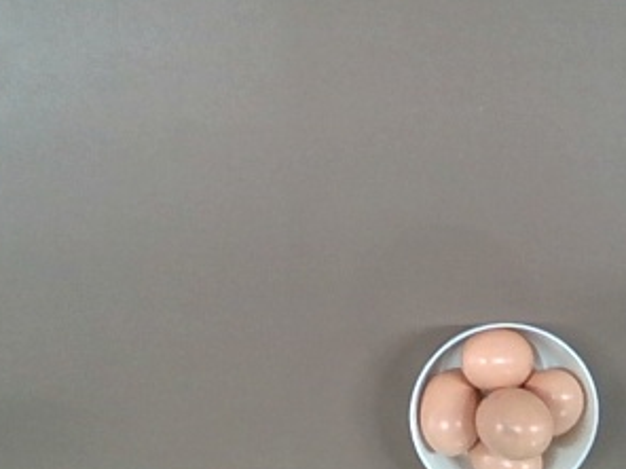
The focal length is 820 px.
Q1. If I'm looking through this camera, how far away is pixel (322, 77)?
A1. 53.0 centimetres.

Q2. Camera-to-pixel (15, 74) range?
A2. 54.4 centimetres.

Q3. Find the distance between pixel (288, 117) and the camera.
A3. 53.5 centimetres.

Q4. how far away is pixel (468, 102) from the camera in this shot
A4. 52.6 centimetres.

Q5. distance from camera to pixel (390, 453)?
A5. 56.1 centimetres.

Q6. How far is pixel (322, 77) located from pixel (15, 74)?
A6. 19.8 centimetres.

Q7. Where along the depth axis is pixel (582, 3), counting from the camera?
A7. 51.2 centimetres.

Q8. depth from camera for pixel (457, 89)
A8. 52.5 centimetres.

